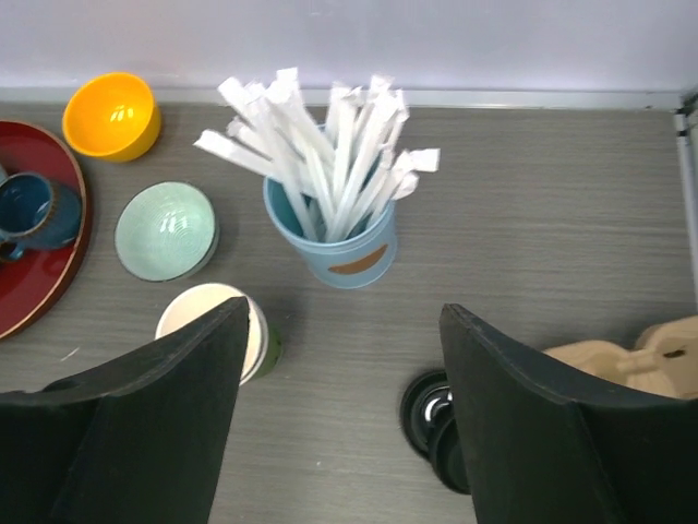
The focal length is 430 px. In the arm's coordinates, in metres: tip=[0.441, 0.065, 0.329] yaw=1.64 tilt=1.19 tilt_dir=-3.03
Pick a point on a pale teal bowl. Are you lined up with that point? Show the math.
Pale teal bowl: pixel (166, 240)
Going straight down, the gripper lands at: (381, 372)
Offset right in the picture: about -0.239 m
Offset up in the picture: about 0.144 m
Picture right, in the arm's axes = (cos(yaw), sin(yaw)) = (cos(1.64), sin(1.64)) = (-0.069, 0.998)
Picture up, in the arm's axes = (-sin(yaw), cos(yaw)) = (-0.998, -0.069)
Move = offset right * picture right + offset up * picture up = -0.239 * (-0.069, 0.998) + 0.144 * (-0.998, -0.069) = (-0.127, -0.248) m
Target = tip + move = (0.441, 0.065) + (-0.127, -0.248) = (0.314, -0.183) m
Length of the move = sqrt((-0.127)^2 + (-0.248)^2) = 0.279 m
Lined up (within 0.02 m)? 0.279 >= 0.02, so no
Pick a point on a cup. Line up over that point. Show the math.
Cup: pixel (197, 300)
Going straight down, the gripper lands at: (381, 372)
Offset right in the picture: about -0.146 m
Offset up in the picture: about 0.050 m
Picture right, in the arm's axes = (cos(yaw), sin(yaw)) = (cos(1.64), sin(1.64)) = (-0.069, 0.998)
Picture up, in the arm's axes = (-sin(yaw), cos(yaw)) = (-0.998, -0.069)
Move = offset right * picture right + offset up * picture up = -0.146 * (-0.069, 0.998) + 0.050 * (-0.998, -0.069) = (-0.040, -0.149) m
Target = tip + move = (0.441, 0.065) + (-0.040, -0.149) = (0.401, -0.084) m
Length of the move = sqrt((-0.040)^2 + (-0.149)^2) = 0.154 m
Lined up already (within 0.02 m)? 0.154 >= 0.02, so no
